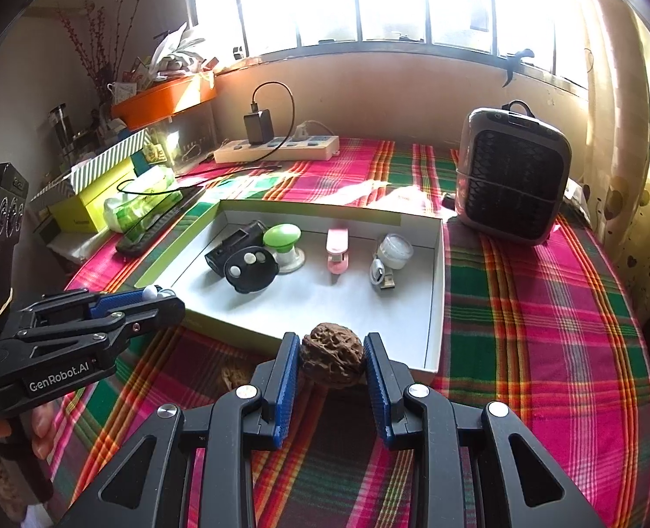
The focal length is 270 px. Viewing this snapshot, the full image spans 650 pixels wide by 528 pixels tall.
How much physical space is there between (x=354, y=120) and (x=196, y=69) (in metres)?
0.388

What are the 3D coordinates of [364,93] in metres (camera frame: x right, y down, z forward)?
(0.081, -0.358, 0.476)

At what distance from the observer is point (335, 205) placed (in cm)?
24.8

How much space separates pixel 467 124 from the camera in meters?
0.208

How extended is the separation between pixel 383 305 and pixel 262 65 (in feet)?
1.997

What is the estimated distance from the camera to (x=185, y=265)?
0.250 metres

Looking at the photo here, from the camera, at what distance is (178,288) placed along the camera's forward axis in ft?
0.767

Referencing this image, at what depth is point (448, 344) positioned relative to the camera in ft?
0.556

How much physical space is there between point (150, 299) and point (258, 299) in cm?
9.3

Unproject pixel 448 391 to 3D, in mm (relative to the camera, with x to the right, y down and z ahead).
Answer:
(79, 81, 144)

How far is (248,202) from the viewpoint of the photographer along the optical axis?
0.279 m

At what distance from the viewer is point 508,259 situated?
0.223 m

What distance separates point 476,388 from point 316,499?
121 millimetres

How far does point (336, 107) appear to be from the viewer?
0.515 m

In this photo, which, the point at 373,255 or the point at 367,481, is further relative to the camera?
the point at 373,255

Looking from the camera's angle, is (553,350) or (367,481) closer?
(367,481)

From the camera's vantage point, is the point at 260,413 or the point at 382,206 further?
the point at 382,206

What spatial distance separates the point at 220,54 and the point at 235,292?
0.617 metres

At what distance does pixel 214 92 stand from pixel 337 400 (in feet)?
2.246

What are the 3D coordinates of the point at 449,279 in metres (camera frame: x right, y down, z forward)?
(0.107, 0.013, 0.214)

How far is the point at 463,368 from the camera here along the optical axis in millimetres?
154

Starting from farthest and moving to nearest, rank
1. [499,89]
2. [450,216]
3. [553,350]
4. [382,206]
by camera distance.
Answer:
[499,89] > [382,206] > [450,216] > [553,350]

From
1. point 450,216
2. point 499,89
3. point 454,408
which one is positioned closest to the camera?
point 454,408
